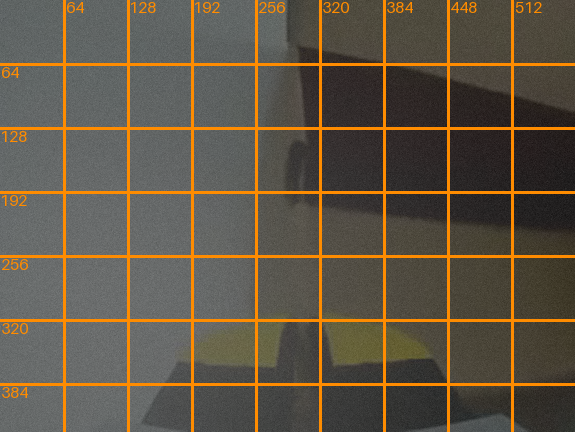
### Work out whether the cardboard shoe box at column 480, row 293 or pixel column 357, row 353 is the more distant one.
The cardboard shoe box at column 480, row 293

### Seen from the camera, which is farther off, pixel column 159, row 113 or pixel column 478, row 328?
Pixel column 159, row 113

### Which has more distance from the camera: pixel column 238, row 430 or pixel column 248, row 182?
Pixel column 248, row 182

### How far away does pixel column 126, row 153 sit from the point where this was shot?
24.8 centimetres

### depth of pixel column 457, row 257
23.1 centimetres

